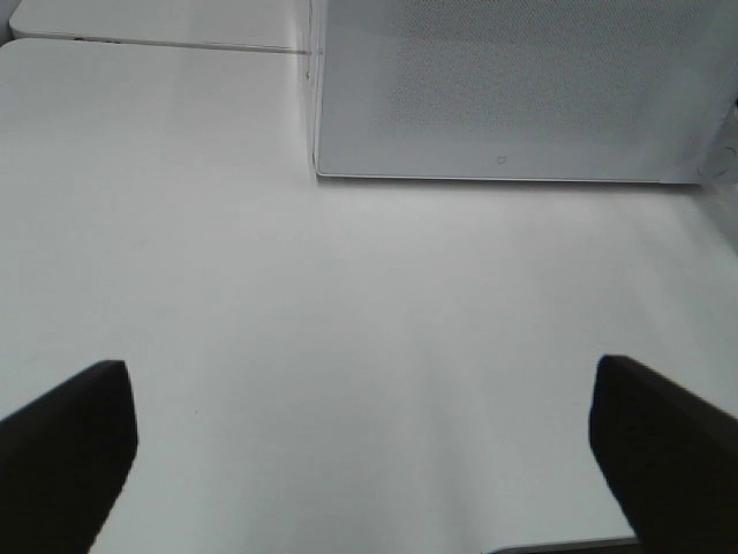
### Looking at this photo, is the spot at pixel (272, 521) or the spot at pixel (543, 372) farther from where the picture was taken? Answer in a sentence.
Between the spot at pixel (272, 521) and the spot at pixel (543, 372), the one lying at greater depth is the spot at pixel (543, 372).

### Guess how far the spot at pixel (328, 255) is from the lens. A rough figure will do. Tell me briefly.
The depth of the spot at pixel (328, 255) is 47 cm.

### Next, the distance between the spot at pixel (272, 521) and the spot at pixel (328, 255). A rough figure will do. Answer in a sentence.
The distance of the spot at pixel (272, 521) from the spot at pixel (328, 255) is about 21 cm.

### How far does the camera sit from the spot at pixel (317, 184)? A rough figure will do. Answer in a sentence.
From the lens, the spot at pixel (317, 184) is about 53 cm away.

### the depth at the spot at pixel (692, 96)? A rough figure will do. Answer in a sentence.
The z-distance from the camera to the spot at pixel (692, 96) is 48 cm.

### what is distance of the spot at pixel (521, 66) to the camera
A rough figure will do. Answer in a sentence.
From where the picture was taken, the spot at pixel (521, 66) is about 44 cm away.

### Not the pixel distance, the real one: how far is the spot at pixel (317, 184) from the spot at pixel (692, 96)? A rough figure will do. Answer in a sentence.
Between the spot at pixel (317, 184) and the spot at pixel (692, 96), the distance is 33 cm.

